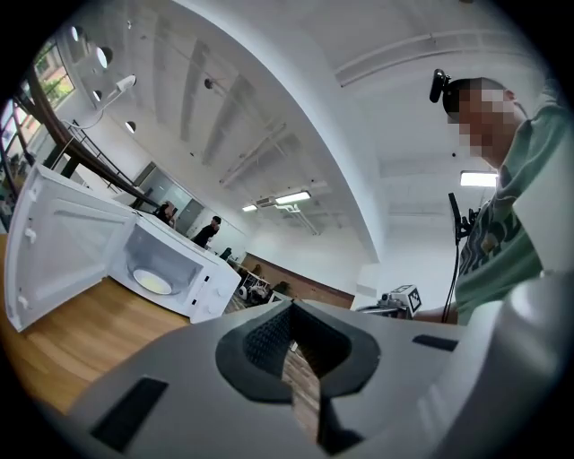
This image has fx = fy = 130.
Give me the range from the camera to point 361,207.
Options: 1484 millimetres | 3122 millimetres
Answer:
1484 millimetres
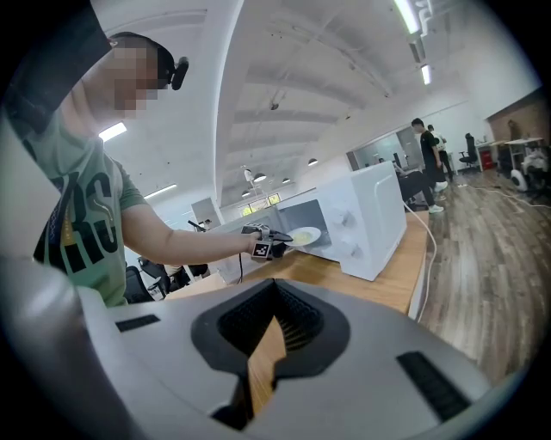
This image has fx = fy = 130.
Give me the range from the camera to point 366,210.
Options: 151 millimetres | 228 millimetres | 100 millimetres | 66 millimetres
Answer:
228 millimetres
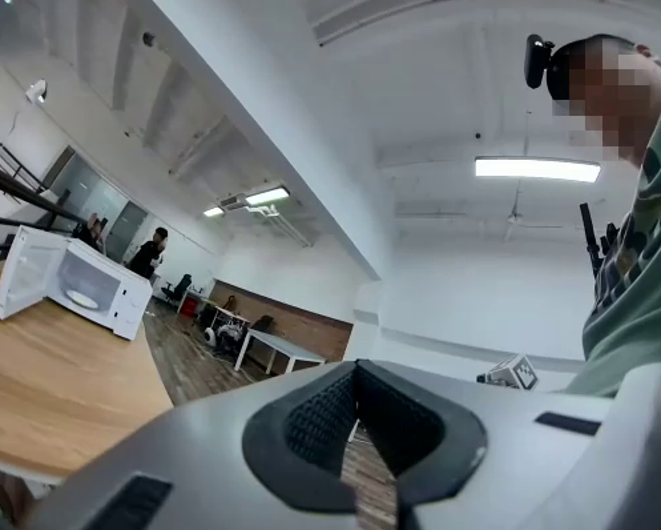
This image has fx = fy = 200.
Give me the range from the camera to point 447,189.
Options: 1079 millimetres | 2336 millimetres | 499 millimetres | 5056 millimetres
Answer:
2336 millimetres
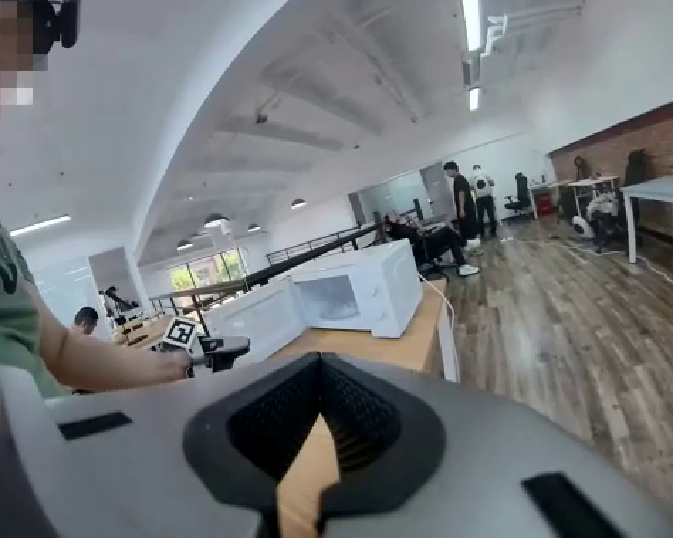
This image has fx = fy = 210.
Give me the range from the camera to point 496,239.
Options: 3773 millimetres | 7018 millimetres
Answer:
3773 millimetres
